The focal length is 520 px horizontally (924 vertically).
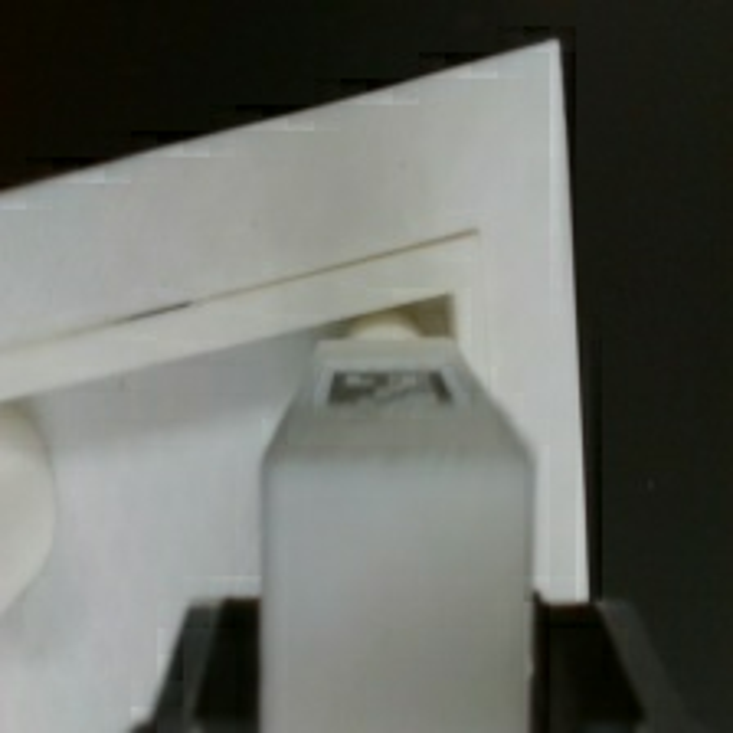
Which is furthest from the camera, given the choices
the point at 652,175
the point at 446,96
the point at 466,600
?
the point at 652,175

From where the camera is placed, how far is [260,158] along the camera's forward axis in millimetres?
117

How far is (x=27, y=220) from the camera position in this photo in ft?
0.390

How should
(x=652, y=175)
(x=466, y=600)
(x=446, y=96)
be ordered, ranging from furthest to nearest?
(x=652, y=175)
(x=446, y=96)
(x=466, y=600)

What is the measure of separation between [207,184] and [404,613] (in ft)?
0.265

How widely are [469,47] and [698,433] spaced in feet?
0.296

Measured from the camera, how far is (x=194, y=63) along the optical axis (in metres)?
0.142

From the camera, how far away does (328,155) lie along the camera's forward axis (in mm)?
117

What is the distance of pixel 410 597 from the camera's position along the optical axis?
61 mm

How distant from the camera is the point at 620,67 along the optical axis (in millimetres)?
139

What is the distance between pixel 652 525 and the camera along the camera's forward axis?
0.152 meters

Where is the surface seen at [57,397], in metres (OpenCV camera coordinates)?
(-0.090, 0.006, 0.149)

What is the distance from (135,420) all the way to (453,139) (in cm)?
10.0

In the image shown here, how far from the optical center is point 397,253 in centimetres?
11.9

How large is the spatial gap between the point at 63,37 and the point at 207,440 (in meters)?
0.073

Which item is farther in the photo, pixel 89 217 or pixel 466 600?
pixel 89 217

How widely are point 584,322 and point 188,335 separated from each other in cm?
10.6

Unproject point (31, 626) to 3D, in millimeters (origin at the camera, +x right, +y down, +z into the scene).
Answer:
(-103, 45, 157)

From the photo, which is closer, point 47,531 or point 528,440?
point 528,440

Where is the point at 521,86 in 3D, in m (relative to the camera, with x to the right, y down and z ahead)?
(0.033, -0.034, 0.115)

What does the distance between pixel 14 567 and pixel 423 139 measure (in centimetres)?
12.7

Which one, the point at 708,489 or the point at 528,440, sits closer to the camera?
the point at 528,440

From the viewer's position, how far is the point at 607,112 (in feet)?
0.461
